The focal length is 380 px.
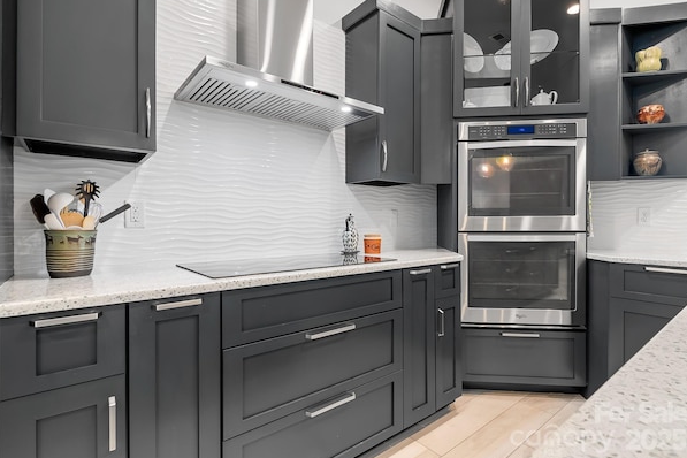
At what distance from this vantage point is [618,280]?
2.32 metres

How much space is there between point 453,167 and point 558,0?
1.28 meters

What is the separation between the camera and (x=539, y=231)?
247cm

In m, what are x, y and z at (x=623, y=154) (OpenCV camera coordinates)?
(1.98, -0.53, 2.66)

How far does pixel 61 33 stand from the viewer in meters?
1.29

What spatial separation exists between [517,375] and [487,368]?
0.64ft

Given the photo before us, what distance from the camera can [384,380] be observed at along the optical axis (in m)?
1.90

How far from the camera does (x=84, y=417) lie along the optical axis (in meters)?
1.11

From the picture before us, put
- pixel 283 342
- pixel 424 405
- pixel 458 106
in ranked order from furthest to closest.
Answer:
1. pixel 458 106
2. pixel 424 405
3. pixel 283 342

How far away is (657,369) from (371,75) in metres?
2.22

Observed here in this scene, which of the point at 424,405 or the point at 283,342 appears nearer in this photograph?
the point at 283,342

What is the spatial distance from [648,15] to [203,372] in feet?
11.3

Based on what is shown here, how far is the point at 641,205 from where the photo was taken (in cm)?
276

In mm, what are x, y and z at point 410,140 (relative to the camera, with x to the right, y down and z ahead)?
(448, -592, 2535)

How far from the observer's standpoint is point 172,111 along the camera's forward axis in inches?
72.2

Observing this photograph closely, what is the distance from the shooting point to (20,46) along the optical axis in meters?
1.22

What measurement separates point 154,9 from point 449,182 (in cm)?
192

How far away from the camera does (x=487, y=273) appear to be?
8.29 feet

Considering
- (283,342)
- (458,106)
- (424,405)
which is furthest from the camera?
(458,106)

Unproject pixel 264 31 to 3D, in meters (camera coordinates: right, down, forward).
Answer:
(-0.39, -0.97, 1.85)

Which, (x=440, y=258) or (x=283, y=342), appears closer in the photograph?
(x=283, y=342)

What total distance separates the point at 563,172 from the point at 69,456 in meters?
2.80
